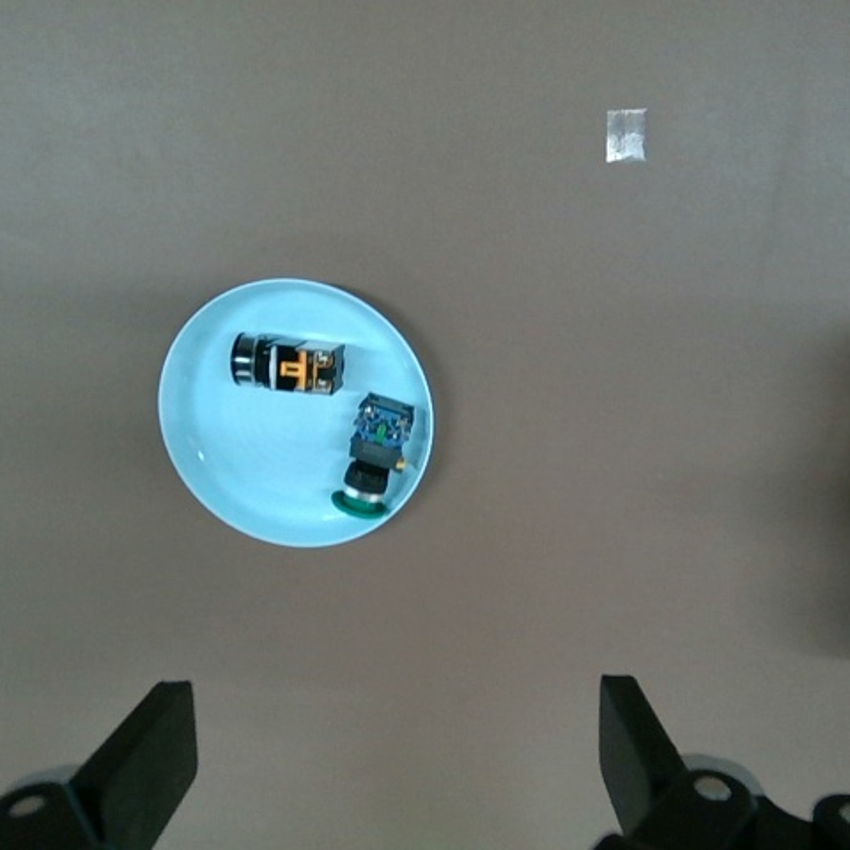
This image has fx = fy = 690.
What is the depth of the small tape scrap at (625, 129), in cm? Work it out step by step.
Real size: about 2.9 cm
Edges: (625, 110), (625, 162)
Apparent size = 162 - 110 = 52 px
Distance = focal length * real size / apparent size = 690 * 2.9 / 52 = 38.5 cm
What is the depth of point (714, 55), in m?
0.394
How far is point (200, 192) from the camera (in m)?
0.435
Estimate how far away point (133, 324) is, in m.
0.463
